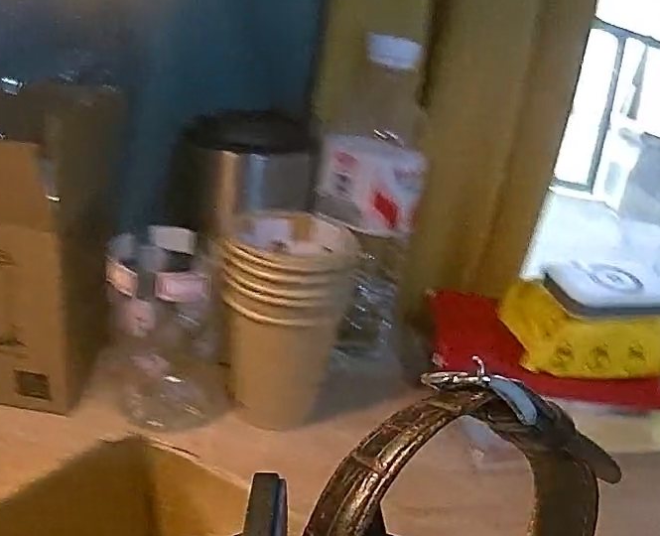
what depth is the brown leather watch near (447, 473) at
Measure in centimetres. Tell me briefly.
Looks like 34 cm.
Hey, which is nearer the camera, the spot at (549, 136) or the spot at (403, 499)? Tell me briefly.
The spot at (403, 499), it seems.
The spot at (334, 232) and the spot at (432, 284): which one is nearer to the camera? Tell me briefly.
The spot at (334, 232), I think.
